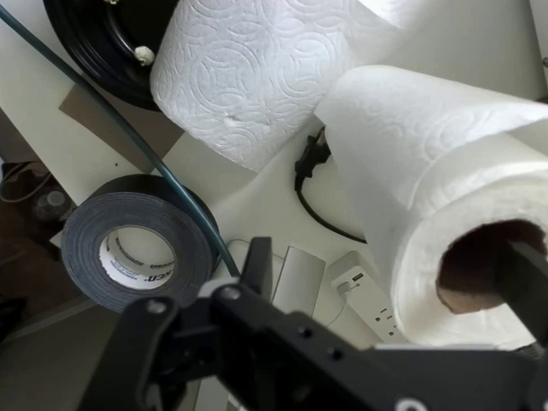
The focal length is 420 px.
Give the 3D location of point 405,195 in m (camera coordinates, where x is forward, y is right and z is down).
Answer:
(0.153, 0.049, -0.004)

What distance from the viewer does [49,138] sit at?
439 millimetres

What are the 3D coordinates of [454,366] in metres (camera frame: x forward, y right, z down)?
(0.087, 0.039, 0.035)

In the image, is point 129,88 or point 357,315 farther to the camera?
point 357,315

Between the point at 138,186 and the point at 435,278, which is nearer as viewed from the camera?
the point at 435,278

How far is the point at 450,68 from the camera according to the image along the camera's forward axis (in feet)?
1.231

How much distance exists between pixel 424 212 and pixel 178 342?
91mm

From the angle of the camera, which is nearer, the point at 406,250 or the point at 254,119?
the point at 406,250

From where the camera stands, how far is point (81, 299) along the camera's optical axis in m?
1.305

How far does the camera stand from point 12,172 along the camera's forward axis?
79.5cm

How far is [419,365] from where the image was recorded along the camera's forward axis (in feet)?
0.289

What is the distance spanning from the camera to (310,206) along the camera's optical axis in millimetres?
448

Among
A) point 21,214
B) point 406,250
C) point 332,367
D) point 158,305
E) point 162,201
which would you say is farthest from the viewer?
point 21,214

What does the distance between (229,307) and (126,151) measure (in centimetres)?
36.5

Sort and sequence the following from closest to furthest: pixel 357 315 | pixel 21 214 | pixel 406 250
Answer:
pixel 406 250
pixel 357 315
pixel 21 214

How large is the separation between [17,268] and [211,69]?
1.253m

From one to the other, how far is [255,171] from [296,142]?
0.050 m

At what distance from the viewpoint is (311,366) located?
0.081m

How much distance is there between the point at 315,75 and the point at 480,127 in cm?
24.9

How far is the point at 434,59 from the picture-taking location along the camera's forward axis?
0.373 metres

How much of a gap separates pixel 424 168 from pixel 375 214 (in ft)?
0.139

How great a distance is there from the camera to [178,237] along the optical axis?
1.399ft

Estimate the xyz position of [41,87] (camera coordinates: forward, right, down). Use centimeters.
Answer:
(41.4, -21.9, -11.2)
